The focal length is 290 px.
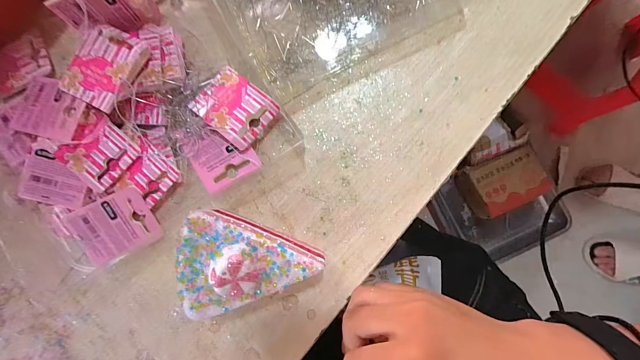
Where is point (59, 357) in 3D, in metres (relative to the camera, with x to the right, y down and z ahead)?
(-0.202, 0.137, 0.224)

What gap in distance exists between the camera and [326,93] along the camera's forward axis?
228 mm

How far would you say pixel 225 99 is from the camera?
0.716ft

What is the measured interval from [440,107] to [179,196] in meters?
0.214

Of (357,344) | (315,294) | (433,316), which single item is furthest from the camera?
(315,294)

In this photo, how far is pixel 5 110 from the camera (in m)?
0.229

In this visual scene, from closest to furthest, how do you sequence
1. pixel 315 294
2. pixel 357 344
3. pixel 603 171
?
pixel 357 344 < pixel 315 294 < pixel 603 171

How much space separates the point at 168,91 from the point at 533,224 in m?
1.004

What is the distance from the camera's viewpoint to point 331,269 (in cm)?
21.8

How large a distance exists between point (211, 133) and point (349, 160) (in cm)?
10.7

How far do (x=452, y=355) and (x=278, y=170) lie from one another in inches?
6.30

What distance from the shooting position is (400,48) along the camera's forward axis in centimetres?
22.8

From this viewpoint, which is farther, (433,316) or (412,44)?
(412,44)

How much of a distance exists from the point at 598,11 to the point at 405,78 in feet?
3.472

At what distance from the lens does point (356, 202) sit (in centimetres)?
22.2

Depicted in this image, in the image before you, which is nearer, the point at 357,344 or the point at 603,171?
the point at 357,344

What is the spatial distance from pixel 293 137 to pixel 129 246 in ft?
0.493

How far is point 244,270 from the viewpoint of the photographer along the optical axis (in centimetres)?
16.0

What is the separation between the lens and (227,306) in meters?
0.172

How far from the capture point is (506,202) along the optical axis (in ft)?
2.602

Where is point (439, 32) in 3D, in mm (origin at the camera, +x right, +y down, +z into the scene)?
(93, -115, 228)

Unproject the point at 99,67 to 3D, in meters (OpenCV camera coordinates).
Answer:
(-0.157, -0.080, 0.206)

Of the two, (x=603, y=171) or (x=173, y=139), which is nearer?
(x=173, y=139)
